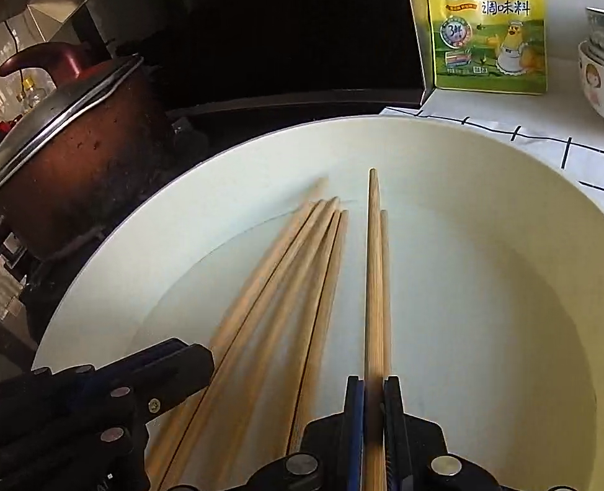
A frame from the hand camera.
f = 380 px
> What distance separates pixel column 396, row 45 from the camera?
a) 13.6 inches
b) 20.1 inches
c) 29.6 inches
a) 13.6 inches
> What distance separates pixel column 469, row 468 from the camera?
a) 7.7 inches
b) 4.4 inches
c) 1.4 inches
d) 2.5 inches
d) 2.5 inches
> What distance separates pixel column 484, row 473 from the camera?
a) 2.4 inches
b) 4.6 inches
a) 2.4 inches
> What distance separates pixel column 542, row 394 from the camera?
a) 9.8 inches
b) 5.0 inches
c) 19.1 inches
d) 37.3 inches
b) 5.0 inches
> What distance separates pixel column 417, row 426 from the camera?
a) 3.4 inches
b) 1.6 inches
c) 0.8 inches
a) 3.4 inches
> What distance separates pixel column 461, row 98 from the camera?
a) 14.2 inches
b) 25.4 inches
a) 14.2 inches
